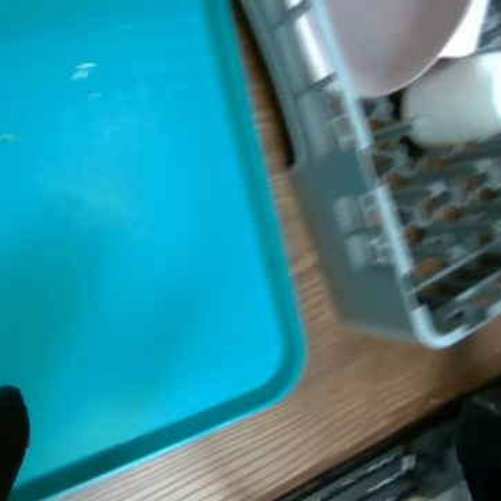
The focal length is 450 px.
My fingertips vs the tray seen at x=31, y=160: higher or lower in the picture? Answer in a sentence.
In the picture, the fingertips appear lower than the tray seen at x=31, y=160.
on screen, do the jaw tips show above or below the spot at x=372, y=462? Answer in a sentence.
In the photo, the jaw tips are above the spot at x=372, y=462.
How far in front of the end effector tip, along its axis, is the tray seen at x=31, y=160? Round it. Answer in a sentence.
Along the tool axis, the tray seen at x=31, y=160 sits beyond the tool tip by 25 cm.
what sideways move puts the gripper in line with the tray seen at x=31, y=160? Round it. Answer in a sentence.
The side-to-side move that centers the gripper on the tray seen at x=31, y=160 is 15 cm to the left.
